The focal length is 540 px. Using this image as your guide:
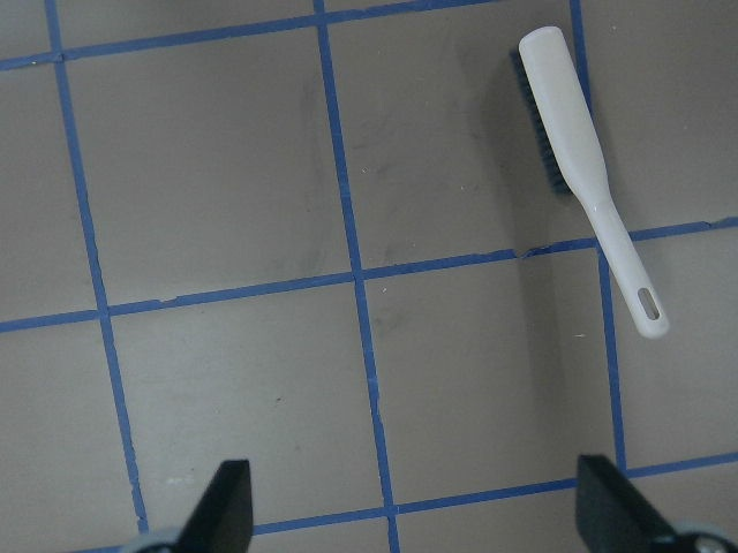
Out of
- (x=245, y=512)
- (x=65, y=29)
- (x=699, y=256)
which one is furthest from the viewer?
(x=699, y=256)

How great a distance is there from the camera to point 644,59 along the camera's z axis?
0.501 m

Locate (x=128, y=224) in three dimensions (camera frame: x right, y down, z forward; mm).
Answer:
(-227, -51, 503)

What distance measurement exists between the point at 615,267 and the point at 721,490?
29.2 cm

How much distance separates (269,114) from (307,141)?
0.139 feet

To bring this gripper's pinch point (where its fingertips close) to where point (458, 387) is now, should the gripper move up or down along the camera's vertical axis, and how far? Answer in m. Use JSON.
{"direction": "down", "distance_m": 0.050}

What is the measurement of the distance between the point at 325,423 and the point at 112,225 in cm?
27.8

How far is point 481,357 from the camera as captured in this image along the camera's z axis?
1.724 ft

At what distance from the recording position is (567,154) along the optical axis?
18.08 inches

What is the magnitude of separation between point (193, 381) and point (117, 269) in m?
0.130

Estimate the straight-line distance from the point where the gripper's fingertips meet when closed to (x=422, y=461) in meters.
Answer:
0.396

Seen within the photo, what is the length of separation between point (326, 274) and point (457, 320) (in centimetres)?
13.4

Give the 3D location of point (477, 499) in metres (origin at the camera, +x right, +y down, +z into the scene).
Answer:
(0.108, 0.223, 0.540)

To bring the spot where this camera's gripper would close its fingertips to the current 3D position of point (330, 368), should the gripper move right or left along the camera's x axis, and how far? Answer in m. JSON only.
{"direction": "left", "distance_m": 0.051}

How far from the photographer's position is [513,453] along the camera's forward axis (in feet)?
1.759

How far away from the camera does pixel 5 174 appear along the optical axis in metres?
0.494

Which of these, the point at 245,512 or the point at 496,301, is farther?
the point at 496,301

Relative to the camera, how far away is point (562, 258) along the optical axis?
51.8 cm

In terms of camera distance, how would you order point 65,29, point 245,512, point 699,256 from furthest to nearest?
point 699,256, point 65,29, point 245,512

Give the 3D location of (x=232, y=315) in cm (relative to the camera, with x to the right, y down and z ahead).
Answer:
(-13.3, 3.5, 51.4)

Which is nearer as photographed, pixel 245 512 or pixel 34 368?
pixel 245 512

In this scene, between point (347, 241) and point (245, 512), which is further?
point (347, 241)

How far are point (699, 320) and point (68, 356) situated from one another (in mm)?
617

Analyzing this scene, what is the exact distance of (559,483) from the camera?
54.0cm

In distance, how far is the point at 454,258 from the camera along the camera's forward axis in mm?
515

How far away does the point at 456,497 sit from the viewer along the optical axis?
539 mm

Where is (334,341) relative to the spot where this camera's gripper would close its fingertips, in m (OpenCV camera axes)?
(-0.047, 0.004, 0.359)
